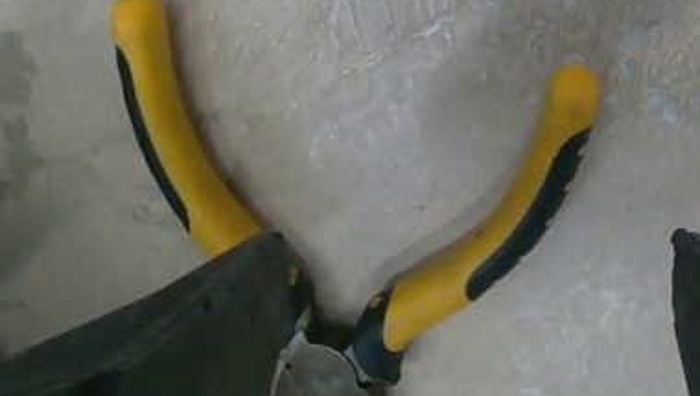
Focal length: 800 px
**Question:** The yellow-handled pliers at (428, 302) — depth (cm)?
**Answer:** 19.3 centimetres

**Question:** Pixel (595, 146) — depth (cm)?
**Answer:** 17.7 centimetres

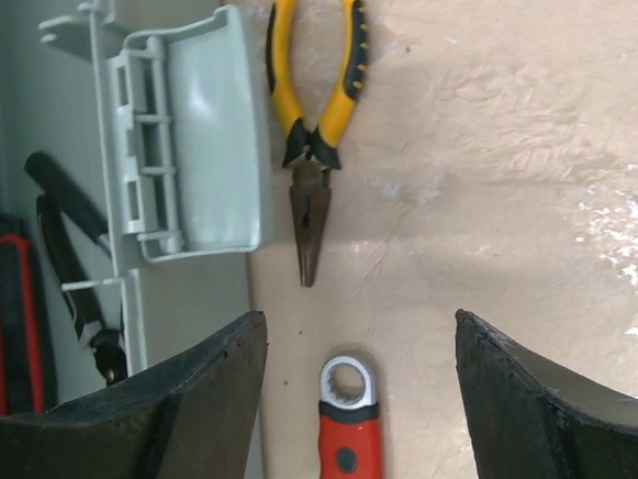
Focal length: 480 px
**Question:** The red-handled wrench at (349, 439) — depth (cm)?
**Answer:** 24.9 centimetres

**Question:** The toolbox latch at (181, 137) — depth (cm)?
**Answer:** 19.1 centimetres

